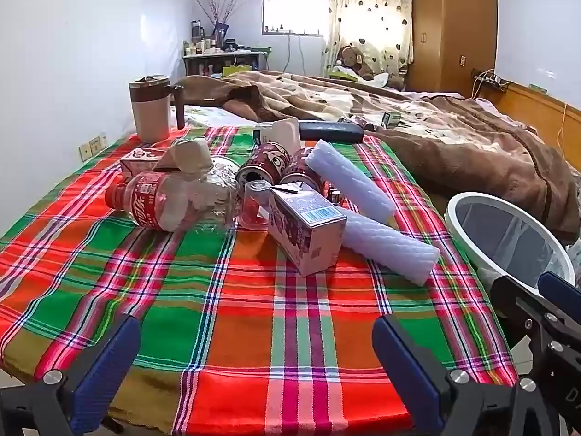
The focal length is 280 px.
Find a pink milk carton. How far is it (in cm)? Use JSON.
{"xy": [308, 230], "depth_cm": 20.4}
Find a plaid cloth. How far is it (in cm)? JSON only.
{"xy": [178, 294], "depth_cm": 21.3}
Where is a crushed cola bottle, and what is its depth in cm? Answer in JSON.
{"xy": [169, 202], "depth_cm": 25.0}
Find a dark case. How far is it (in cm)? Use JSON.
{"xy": [331, 132], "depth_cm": 51.0}
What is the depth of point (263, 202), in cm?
27.5
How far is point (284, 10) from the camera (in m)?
2.12
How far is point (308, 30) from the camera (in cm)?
221.0
